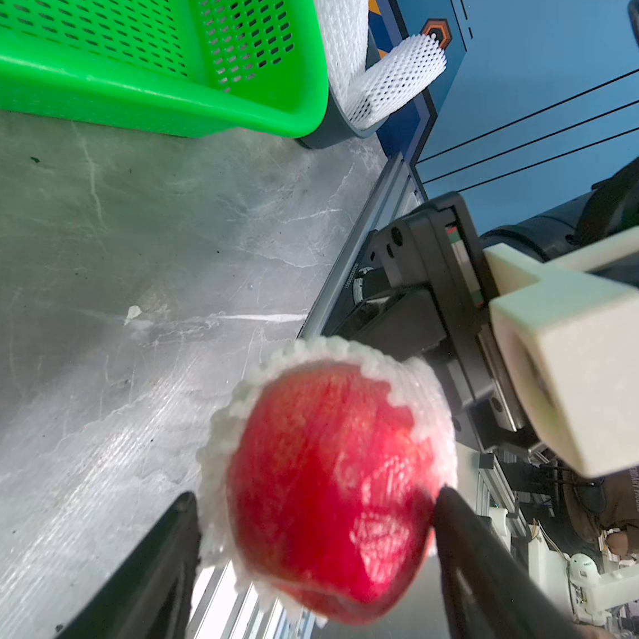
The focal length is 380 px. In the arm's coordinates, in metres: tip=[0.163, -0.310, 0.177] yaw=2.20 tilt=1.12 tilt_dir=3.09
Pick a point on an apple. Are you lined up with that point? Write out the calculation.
Apple: at (329, 491)
Spot straight below the gripper: (319, 509)
Error right in the picture ≈ -0.004 m
Error up in the picture ≈ 0.004 m
Picture right, in the arm's axes = (cos(yaw), sin(yaw)) = (cos(2.20), sin(2.20)) = (-0.589, 0.808)
Picture up, in the arm's axes = (-sin(yaw), cos(yaw)) = (-0.808, -0.589)
Move = error right * picture right + error up * picture up = -0.004 * (-0.589, 0.808) + 0.004 * (-0.808, -0.589) = (-0.001, -0.006) m
New position = tip + move = (0.163, -0.310) + (-0.001, -0.006) = (0.162, -0.316) m
Length of the move = sqrt((-0.001)^2 + (-0.006)^2) = 0.006 m
Lined up (within 0.02 m)? 0.006 < 0.02, so yes
